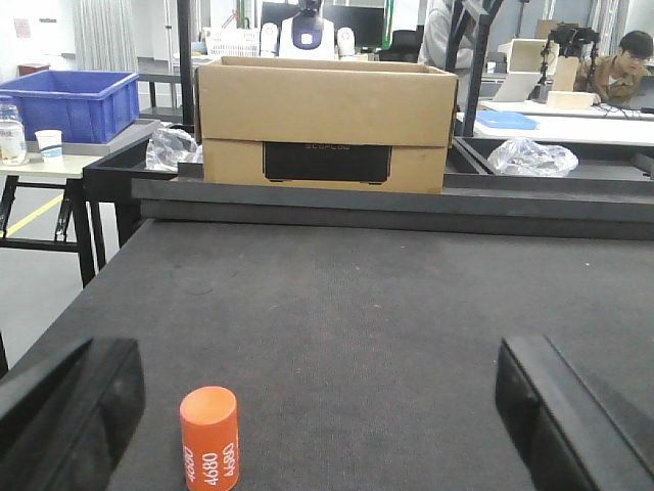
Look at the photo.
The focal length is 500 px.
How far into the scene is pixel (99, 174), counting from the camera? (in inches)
51.6in
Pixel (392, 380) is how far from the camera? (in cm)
56.3cm
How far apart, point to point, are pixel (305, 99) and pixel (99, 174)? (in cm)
69.1cm
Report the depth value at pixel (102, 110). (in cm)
146.7cm
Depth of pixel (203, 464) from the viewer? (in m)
0.404m
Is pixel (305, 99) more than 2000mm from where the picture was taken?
no
